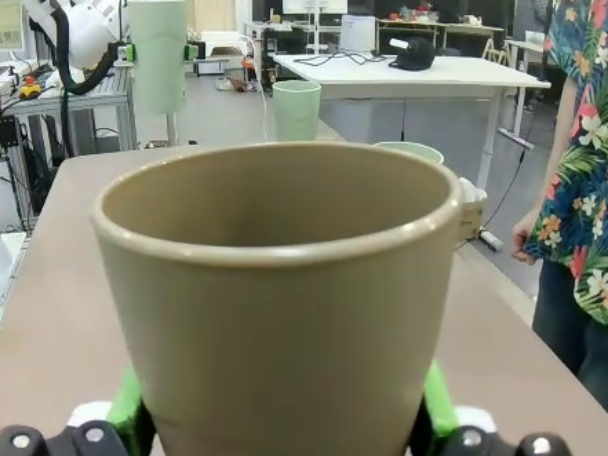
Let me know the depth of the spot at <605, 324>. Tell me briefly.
Approximately 65.5 centimeters.
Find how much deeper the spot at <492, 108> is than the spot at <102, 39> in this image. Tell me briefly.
About 134.6 centimeters further away.
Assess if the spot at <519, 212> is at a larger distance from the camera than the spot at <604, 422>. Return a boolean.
true
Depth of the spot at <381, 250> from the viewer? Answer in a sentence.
That's 7.0 centimeters.
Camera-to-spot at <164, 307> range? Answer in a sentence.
It's roughly 7.3 centimeters from the lens.
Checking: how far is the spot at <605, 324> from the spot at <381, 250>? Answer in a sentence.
It's about 75.5 centimeters.
